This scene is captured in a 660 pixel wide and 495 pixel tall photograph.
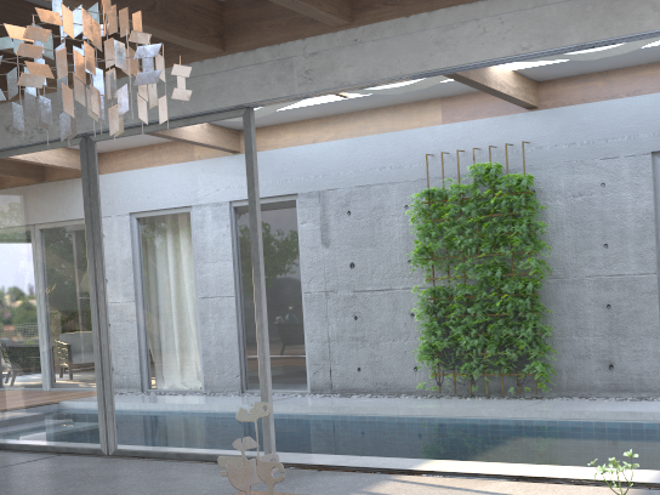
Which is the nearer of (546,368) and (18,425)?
(18,425)

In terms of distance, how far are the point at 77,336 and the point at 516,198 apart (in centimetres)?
466

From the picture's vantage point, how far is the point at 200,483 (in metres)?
7.64

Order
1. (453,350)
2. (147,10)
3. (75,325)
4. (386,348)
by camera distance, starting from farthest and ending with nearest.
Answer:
(386,348) → (453,350) → (75,325) → (147,10)

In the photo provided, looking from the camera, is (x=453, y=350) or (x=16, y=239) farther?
(x=453, y=350)

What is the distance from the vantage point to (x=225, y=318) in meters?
8.52

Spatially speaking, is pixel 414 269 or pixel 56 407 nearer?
pixel 56 407

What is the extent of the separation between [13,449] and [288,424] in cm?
268

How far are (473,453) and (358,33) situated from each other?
3.39m

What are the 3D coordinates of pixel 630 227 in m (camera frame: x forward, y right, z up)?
(10.77, 3.05, 0.21)

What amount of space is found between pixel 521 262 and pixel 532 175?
3.03ft

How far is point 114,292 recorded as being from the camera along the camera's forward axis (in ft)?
30.4

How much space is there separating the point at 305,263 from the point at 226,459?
8579 millimetres

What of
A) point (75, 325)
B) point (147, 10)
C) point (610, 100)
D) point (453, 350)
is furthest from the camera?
point (453, 350)

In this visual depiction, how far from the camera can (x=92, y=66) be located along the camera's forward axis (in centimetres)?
386

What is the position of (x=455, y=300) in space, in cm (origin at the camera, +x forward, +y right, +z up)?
(1172, 138, -58)

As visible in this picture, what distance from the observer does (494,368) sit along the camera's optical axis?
1150 cm

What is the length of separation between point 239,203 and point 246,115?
2.18 ft

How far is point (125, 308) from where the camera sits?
9187 millimetres

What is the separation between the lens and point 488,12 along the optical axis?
22.7 ft

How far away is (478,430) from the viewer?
975 centimetres

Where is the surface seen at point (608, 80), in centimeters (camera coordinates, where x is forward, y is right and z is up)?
(1101, 286, 172)

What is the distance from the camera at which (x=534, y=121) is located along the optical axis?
11414 millimetres
